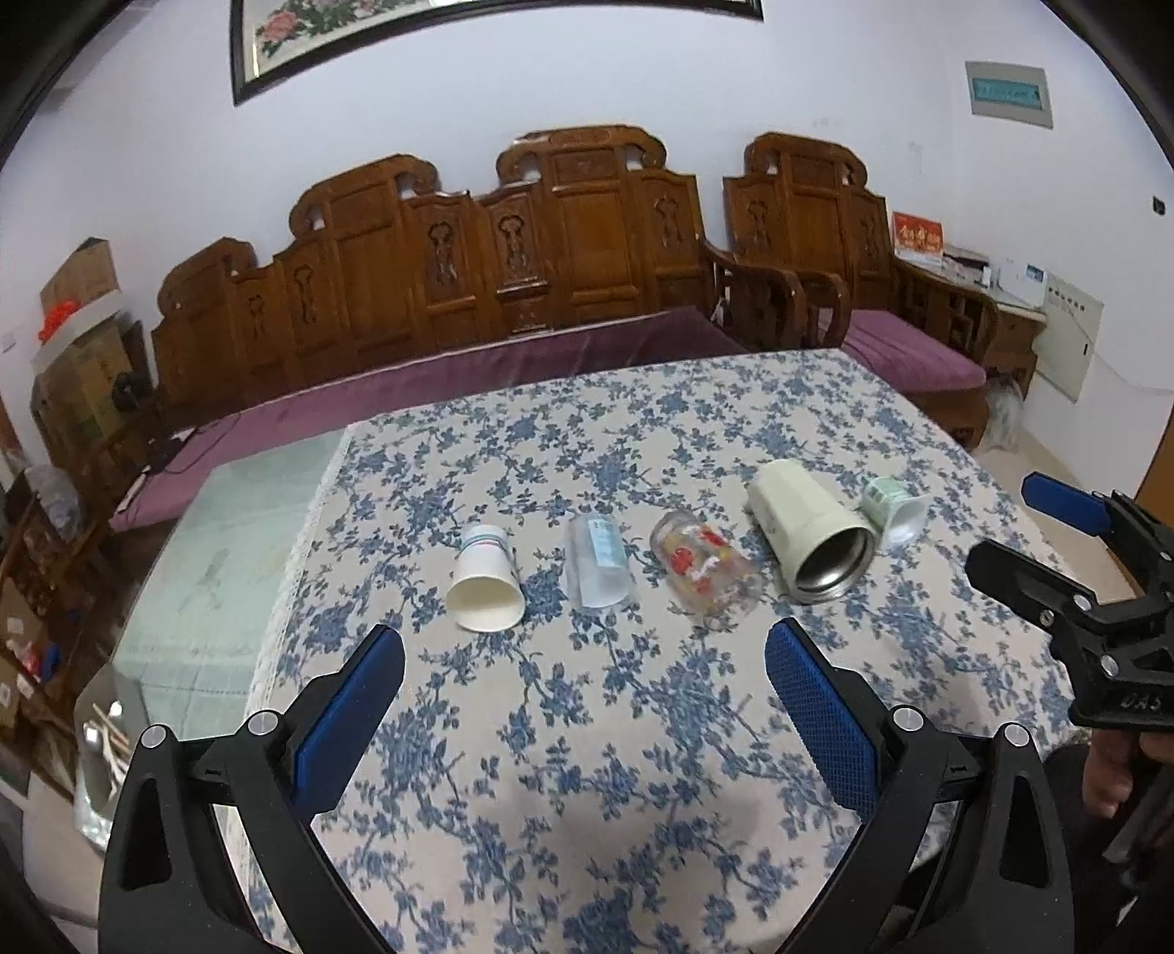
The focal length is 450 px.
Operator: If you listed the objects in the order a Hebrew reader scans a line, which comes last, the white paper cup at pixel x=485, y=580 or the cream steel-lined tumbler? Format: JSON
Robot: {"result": "the white paper cup"}
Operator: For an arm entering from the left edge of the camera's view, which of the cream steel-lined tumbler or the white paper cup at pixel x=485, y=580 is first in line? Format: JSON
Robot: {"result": "the white paper cup"}
